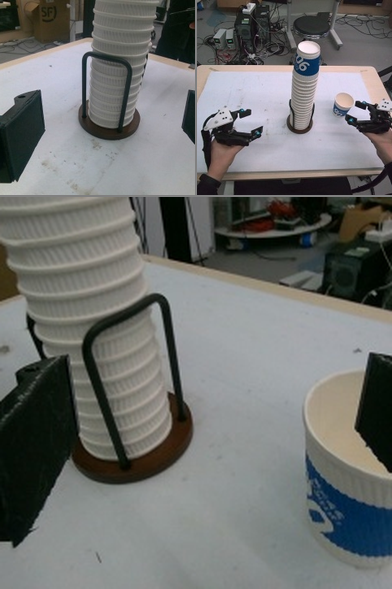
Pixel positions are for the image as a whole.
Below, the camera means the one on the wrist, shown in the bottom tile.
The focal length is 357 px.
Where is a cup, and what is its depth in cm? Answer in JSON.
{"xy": [348, 508], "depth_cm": 16.7}
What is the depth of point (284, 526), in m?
0.225
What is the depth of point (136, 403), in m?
0.246
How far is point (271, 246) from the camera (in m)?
2.890
